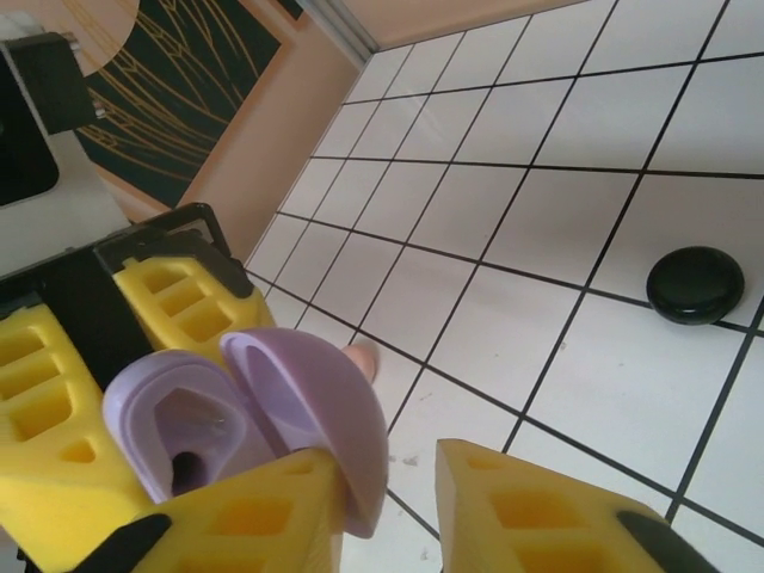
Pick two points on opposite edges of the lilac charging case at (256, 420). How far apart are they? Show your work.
True span ≈ 5.1 cm
Edge pixels: (104, 395), (386, 443)
Span in pixels = sqrt((386 - 104)^2 + (443 - 395)^2) = 286 px
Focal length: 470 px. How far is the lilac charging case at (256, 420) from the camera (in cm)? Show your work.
Depth = focal length * true span / span in pixels = 470 * 5.1 / 286 = 8.4 cm
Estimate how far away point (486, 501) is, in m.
0.067
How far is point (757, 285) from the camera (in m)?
0.267
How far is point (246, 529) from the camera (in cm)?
7.2
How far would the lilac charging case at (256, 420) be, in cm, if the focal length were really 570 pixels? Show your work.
Depth = focal length * true span / span in pixels = 570 * 5.1 / 286 = 10.2 cm
